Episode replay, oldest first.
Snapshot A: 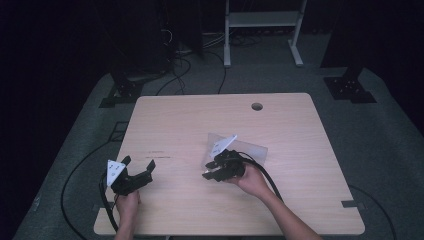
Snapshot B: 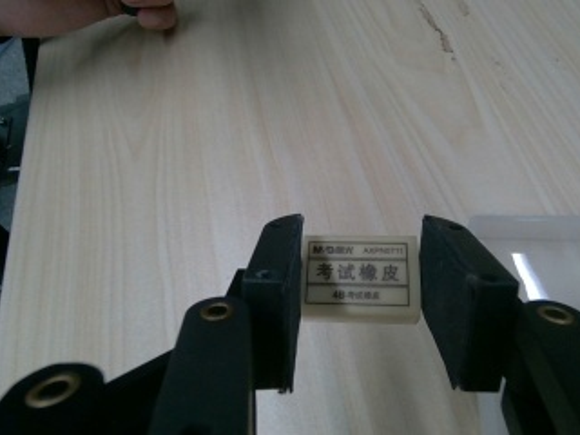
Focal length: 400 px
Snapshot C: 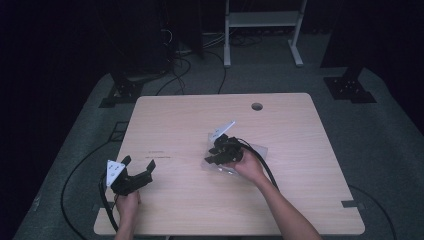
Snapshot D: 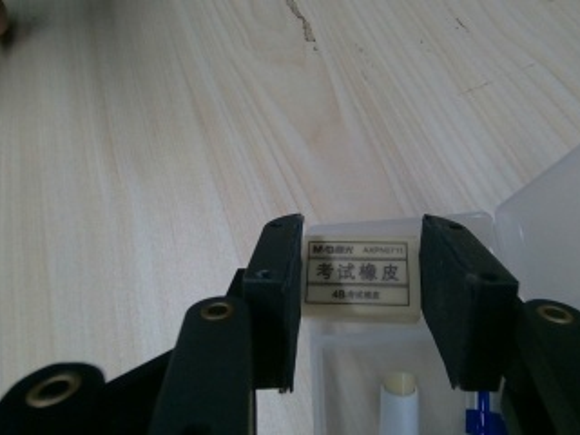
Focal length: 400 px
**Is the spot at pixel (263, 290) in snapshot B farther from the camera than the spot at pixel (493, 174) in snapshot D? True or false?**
false

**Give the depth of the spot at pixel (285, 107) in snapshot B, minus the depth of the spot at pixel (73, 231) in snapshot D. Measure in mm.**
40

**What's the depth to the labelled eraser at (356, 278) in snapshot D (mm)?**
99

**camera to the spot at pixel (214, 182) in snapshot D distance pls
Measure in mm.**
193

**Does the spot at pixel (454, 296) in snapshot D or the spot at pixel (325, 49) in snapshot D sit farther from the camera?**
spot at pixel (325, 49) in snapshot D

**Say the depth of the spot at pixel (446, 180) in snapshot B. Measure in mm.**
192

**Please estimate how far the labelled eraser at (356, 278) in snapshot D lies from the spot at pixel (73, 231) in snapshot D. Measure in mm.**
150

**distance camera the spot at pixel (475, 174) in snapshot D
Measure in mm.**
174

